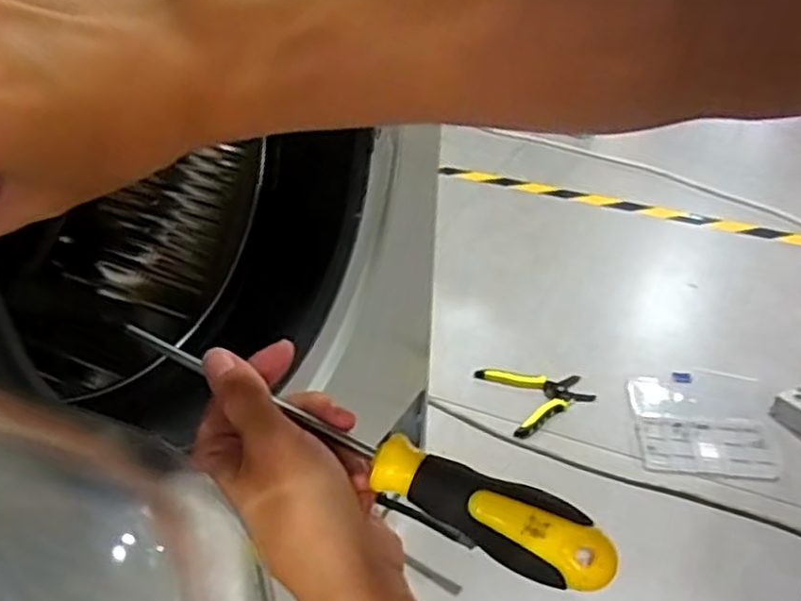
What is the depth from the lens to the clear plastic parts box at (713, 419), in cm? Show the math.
Edge pixels: (634, 434), (771, 435)
True size across the line of sight ≈ 19.3 cm
Size in the image = √((771 − 634)² + (435 − 434)²) = 137 px
Focal length ≈ 700 px
Distance from the camera = focal length × true size ÷ size in the image = 700 × 19.3 ÷ 137 = 98.6 cm
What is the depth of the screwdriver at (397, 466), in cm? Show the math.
Edge pixels: (126, 329), (615, 575)
True size across the line of sight ≈ 23.4 cm
Size in the image = √((615 − 126)² + (575 − 329)²) = 547 px
Distance from the camera = focal length × true size ÷ size in the image = 700 × 23.4 ÷ 547 = 29.9 cm
